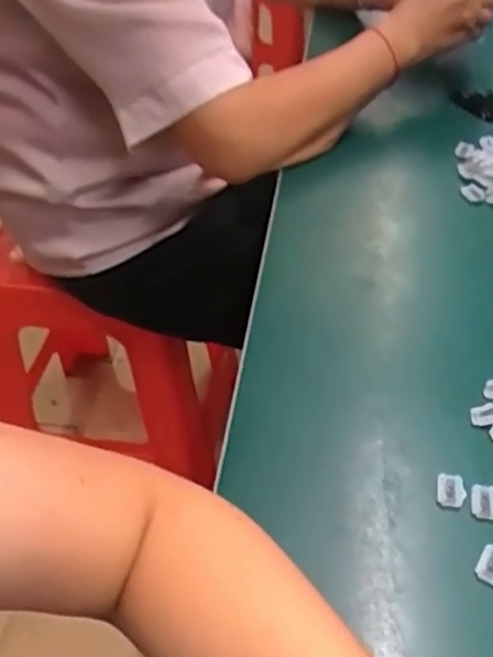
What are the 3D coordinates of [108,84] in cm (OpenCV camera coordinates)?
(-12.1, -21.8, 66.3)

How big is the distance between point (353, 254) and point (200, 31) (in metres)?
0.240

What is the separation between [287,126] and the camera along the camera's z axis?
621 millimetres

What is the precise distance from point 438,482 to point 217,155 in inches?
14.35

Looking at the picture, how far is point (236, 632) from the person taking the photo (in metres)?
0.274

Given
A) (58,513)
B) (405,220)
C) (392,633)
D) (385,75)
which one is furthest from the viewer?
(385,75)

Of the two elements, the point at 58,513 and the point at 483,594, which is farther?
the point at 483,594

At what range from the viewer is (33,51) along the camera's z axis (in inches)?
28.13

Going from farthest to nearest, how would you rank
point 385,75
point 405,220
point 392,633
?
point 385,75
point 405,220
point 392,633

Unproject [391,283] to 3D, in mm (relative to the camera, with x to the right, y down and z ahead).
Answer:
(116, -35, 540)

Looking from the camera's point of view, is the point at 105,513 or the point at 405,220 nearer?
the point at 105,513

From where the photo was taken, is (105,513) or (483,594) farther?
(483,594)

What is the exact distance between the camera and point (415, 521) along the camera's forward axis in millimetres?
392

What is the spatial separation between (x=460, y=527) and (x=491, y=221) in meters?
0.307

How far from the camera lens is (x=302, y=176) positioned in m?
0.641

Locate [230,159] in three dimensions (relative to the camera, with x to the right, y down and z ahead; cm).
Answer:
(-1.1, -15.0, 63.9)

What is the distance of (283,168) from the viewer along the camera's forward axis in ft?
2.159

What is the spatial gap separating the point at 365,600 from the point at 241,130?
1.319ft

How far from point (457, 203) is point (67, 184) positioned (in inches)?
16.39

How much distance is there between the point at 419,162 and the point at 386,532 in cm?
39.9

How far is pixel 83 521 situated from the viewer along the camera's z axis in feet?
0.950

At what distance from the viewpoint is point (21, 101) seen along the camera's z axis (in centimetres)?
76.8

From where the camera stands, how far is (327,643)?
264 millimetres
